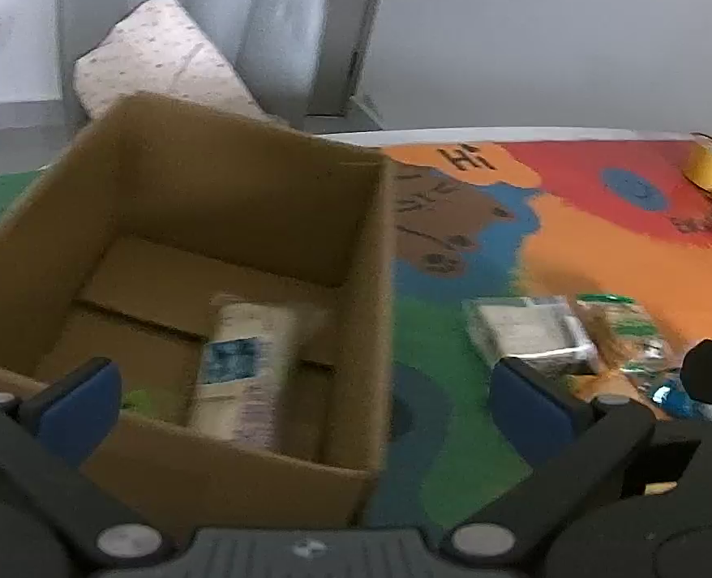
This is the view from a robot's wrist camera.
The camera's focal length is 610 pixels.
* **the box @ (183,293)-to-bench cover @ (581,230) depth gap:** 19 cm.
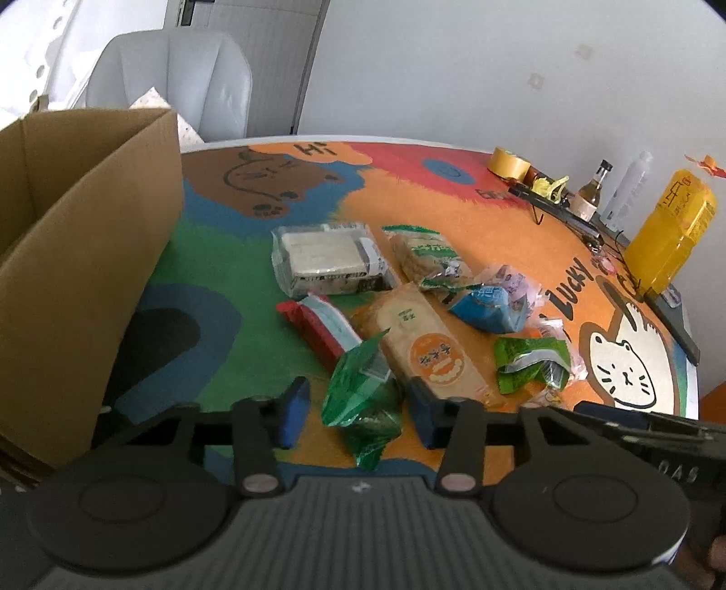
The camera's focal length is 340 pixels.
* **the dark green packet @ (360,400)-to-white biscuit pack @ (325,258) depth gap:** 8 cm.
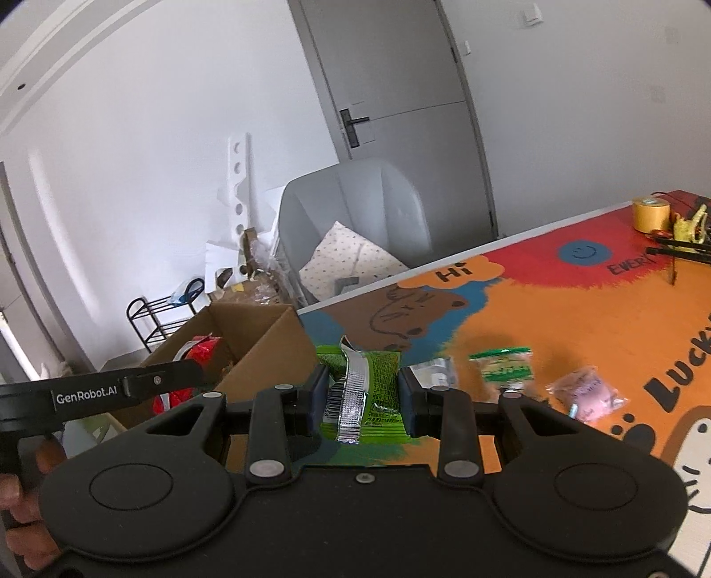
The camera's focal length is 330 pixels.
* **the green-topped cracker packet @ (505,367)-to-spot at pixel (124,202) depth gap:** 138 cm.
